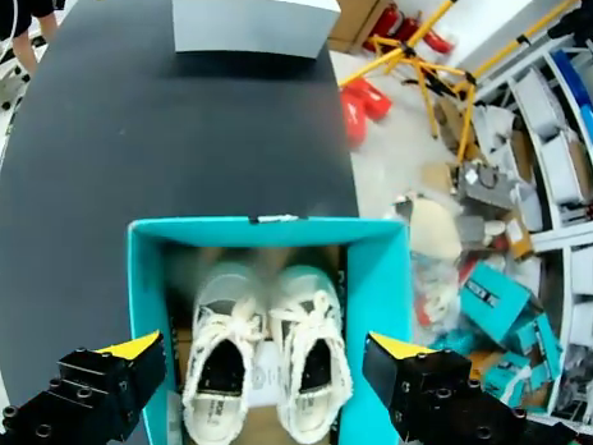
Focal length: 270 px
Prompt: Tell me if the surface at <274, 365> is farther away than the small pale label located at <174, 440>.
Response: yes

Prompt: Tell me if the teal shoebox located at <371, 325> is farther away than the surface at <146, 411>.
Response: yes

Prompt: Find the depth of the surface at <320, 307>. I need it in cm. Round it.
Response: Maybe 33 centimetres.

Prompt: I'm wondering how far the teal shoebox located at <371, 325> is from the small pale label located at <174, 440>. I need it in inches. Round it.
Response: 12 inches or so.

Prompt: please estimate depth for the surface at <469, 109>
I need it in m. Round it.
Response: It's about 1.48 metres away.

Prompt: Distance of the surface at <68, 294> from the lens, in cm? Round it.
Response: 29 centimetres.

